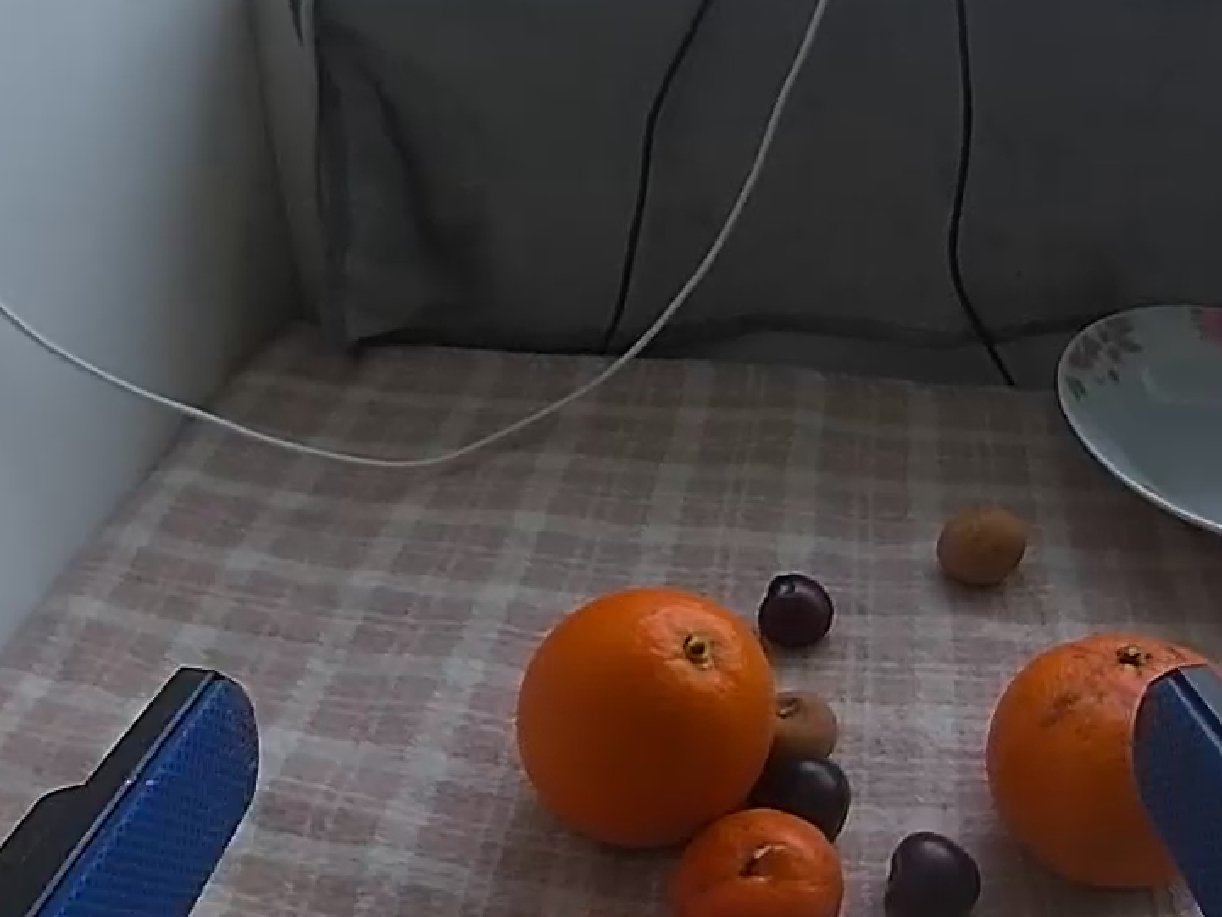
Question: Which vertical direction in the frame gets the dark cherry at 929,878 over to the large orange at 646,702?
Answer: up

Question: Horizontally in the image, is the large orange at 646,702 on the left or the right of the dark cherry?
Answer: left

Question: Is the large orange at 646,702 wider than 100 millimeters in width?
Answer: no

